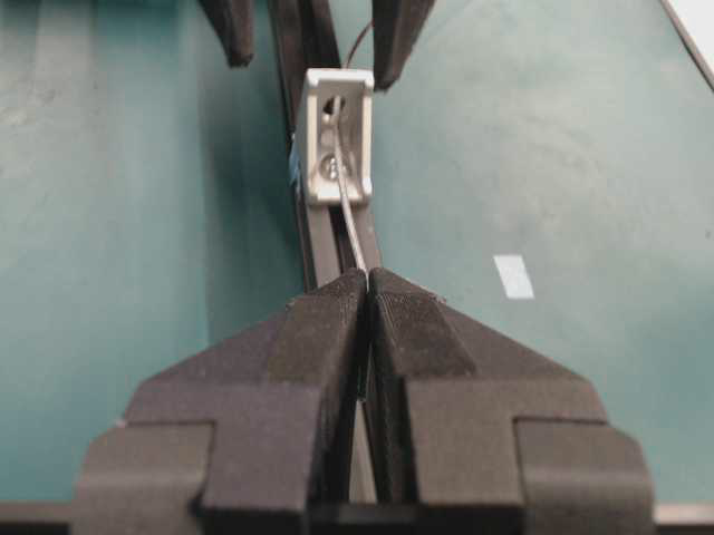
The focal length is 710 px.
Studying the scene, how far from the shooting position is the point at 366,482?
0.161m

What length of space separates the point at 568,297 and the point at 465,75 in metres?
0.113

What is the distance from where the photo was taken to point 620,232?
273mm

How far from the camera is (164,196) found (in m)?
0.243

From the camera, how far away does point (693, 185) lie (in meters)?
0.295

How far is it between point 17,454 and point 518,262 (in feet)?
0.646

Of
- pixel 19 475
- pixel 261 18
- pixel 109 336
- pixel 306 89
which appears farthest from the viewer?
pixel 261 18

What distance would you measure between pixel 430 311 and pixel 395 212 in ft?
0.537

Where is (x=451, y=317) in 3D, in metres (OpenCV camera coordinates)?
(0.014, 0.007, 0.094)

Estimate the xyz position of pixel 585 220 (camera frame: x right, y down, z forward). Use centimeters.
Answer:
(9.3, -1.6, 27.3)

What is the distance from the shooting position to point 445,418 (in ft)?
0.208

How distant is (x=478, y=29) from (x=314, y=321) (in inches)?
10.64

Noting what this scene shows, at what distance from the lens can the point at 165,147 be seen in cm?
25.6

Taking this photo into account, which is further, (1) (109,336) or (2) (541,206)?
(2) (541,206)

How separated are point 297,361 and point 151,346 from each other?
0.210 feet

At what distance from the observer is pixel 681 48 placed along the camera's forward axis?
1.148 feet

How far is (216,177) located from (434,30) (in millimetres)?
134

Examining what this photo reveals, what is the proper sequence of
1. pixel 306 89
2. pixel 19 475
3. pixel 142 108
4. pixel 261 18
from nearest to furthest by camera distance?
1. pixel 19 475
2. pixel 306 89
3. pixel 142 108
4. pixel 261 18

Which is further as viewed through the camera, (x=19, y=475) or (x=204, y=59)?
(x=204, y=59)

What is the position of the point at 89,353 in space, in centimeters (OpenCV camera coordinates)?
(-4.1, 1.5, 11.3)

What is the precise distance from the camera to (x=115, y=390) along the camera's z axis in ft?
0.389

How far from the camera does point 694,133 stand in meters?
0.315

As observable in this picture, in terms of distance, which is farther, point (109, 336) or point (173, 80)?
point (173, 80)
